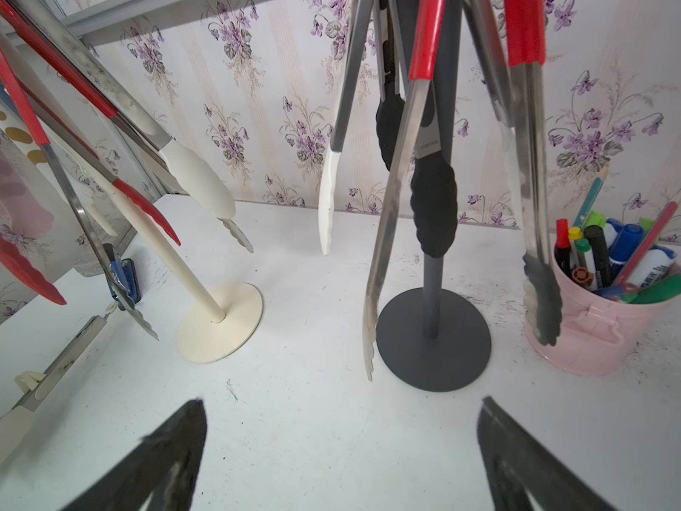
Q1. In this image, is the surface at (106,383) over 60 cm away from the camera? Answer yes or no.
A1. No

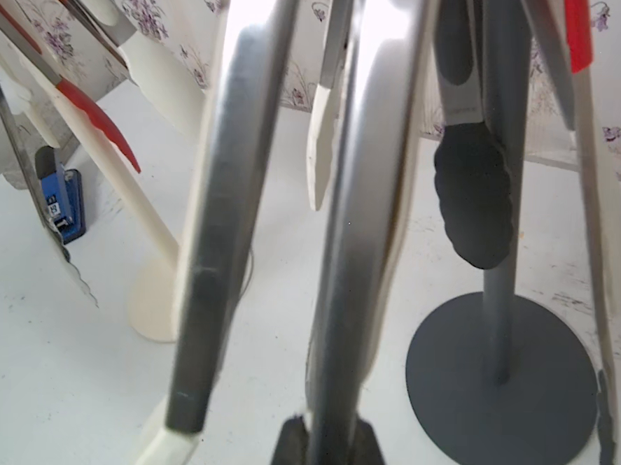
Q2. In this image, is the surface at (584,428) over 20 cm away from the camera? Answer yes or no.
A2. Yes

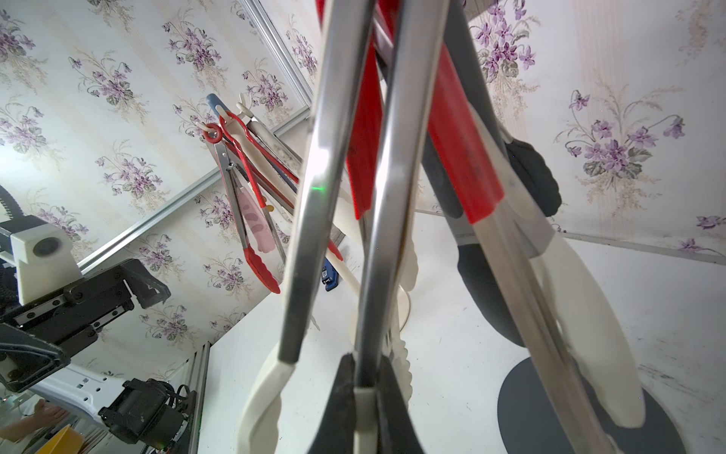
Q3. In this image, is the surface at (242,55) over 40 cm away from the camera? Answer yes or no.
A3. Yes

